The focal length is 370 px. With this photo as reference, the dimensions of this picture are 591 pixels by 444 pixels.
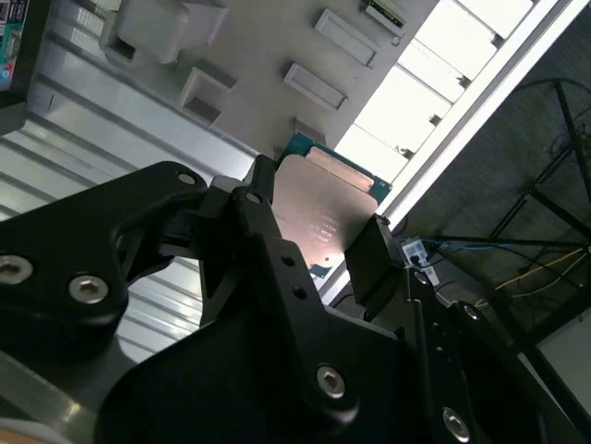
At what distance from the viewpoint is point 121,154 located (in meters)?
0.36

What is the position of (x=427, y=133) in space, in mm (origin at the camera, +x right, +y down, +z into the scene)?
(127, -83, 349)

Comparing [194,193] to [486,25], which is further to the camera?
[486,25]

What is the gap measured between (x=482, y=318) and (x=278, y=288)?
0.07 meters

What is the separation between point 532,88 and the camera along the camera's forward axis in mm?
1099

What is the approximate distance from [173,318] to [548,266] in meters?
1.46

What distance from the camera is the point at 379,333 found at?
0.09 meters

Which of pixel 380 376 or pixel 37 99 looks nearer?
pixel 380 376

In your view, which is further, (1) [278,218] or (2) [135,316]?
(2) [135,316]

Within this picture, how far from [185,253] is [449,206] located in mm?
1320

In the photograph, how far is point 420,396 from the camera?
7.1 cm

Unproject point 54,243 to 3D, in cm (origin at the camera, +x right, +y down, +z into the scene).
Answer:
(-4.3, 0.4, 6.5)

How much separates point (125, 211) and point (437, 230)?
1.37 metres

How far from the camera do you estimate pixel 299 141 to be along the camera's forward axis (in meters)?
0.14

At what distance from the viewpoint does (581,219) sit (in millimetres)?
1289

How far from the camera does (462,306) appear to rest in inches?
4.36

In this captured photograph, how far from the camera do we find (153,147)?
35.8cm
